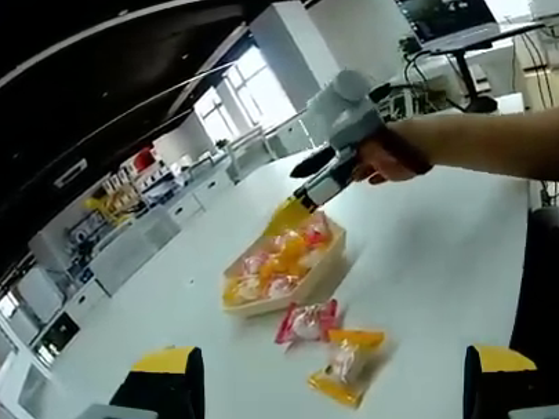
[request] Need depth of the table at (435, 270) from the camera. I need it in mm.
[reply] 258 mm, roughly.
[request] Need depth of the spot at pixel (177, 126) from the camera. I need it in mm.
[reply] 6120 mm, roughly.
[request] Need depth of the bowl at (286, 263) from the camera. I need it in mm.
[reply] 391 mm, roughly.
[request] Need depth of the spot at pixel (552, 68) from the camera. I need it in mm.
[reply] 2305 mm, roughly.
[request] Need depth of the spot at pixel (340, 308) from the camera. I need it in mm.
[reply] 298 mm, roughly.
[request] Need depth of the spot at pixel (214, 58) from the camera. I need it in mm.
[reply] 5059 mm, roughly.
